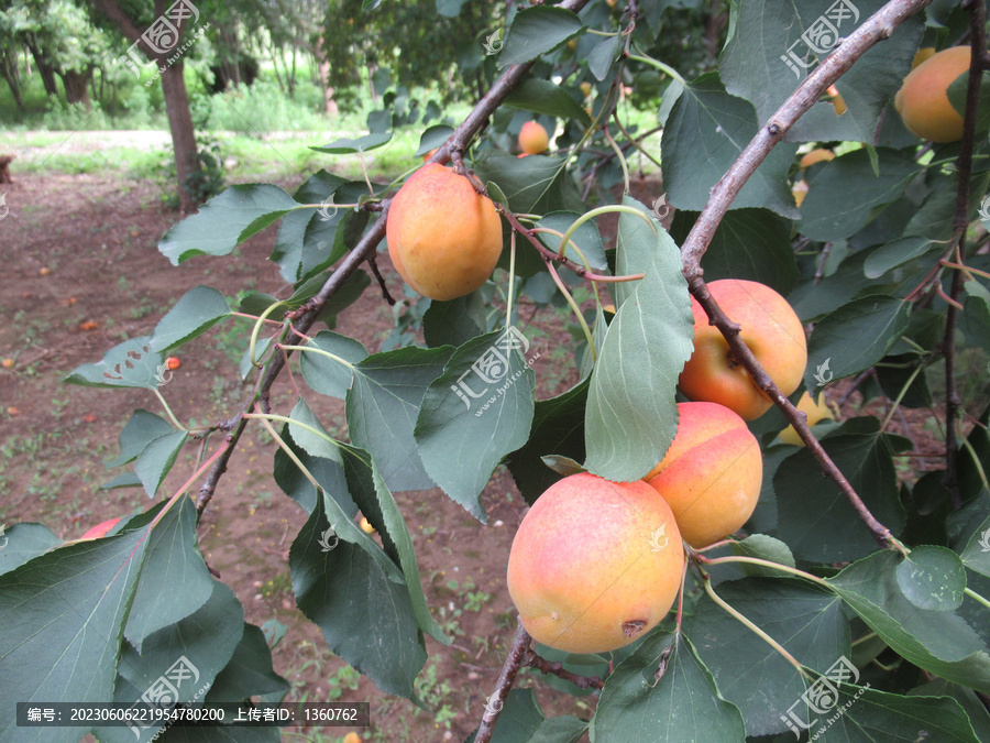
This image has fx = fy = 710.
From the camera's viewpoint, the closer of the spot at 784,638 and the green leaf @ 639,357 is the green leaf @ 639,357.
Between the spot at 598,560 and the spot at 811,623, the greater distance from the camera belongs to the spot at 811,623.
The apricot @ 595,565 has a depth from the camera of 19.0 cm.
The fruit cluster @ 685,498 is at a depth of 21.7 cm.
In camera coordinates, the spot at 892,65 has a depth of 24.3 cm.
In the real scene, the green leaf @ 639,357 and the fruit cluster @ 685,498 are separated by 5.3 cm, point to point.
